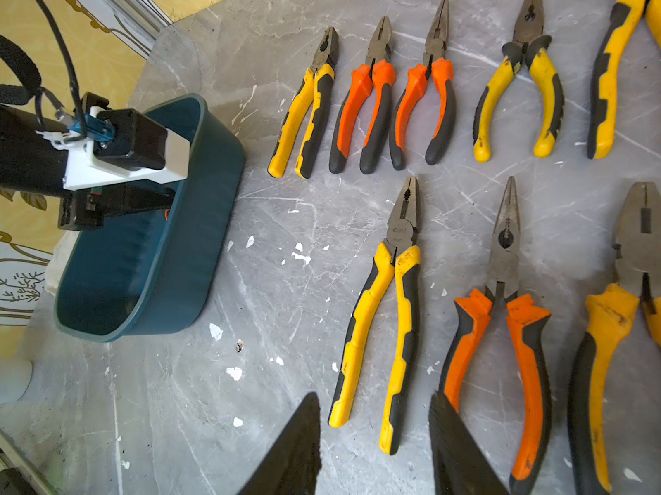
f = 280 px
**Is a left pan the correct fix for the dark teal plastic storage box at [138, 274] being off-centre?
A. yes B. no**
A

**Placing a thin print of this photo face up on a lightbox and looking down, which side would the dark teal plastic storage box at [138, 274] appear on: right or left?
A. right B. left**
B

